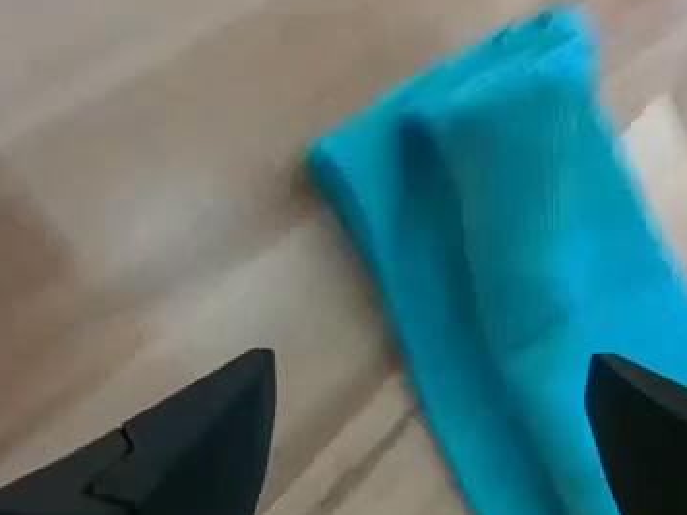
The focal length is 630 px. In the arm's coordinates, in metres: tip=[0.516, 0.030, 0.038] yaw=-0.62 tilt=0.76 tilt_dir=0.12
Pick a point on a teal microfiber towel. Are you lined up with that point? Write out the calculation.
Teal microfiber towel: pixel (471, 175)
Going straight down, the gripper lands at: (323, 378)
Offset right in the picture ≈ 0.031 m
Offset up in the picture ≈ 0.049 m
Picture right, in the arm's axes = (cos(yaw), sin(yaw)) = (cos(-0.62), sin(-0.62)) = (0.814, -0.581)
Picture up, in the arm's axes = (-sin(yaw), cos(yaw)) = (0.581, 0.814)
Move = offset right × picture right + offset up × picture up = 0.031 × (0.814, -0.581) + 0.049 × (0.581, 0.814) = (0.054, 0.022) m
Target = tip + move = (0.516, 0.030) + (0.054, 0.022) = (0.570, 0.052) m
Length of the move = √(0.054² + 0.022²) = 0.058 m
Lined up (within 0.02 m)? 0.058 ≥ 0.02, so no
